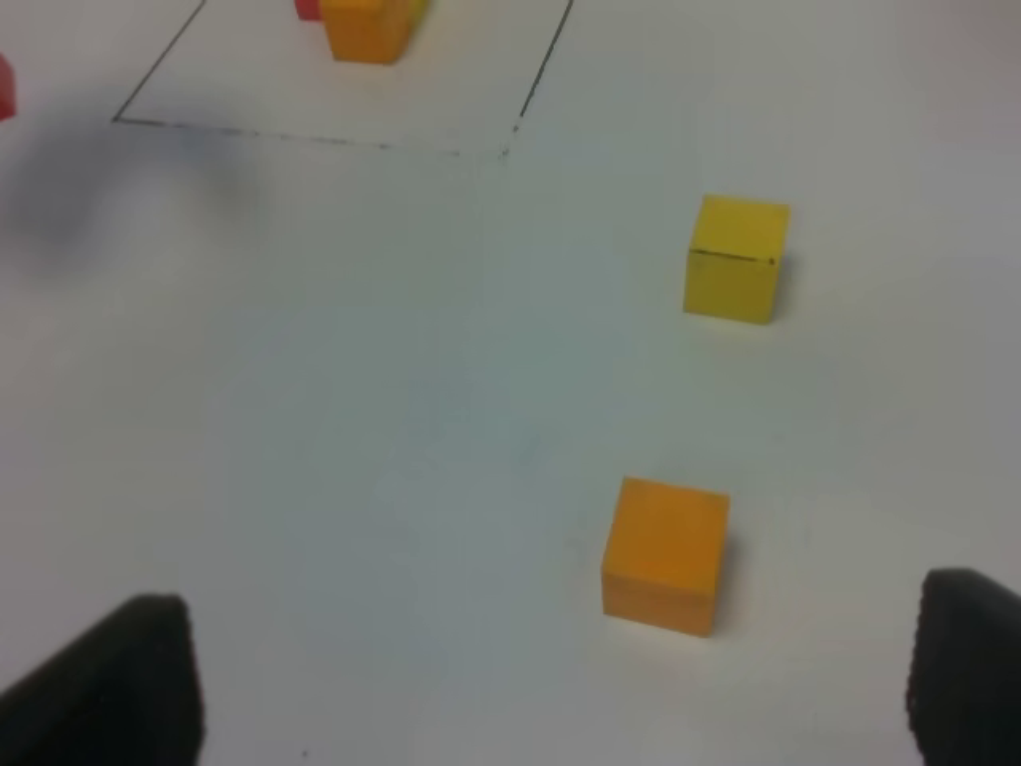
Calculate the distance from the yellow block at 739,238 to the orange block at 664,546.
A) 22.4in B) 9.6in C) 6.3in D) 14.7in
C

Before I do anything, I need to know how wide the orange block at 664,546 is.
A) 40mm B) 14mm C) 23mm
A

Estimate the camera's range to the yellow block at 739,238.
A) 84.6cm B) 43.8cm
B

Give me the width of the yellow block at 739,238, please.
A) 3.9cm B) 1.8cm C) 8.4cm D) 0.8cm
A

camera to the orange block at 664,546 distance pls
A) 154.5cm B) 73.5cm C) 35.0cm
C

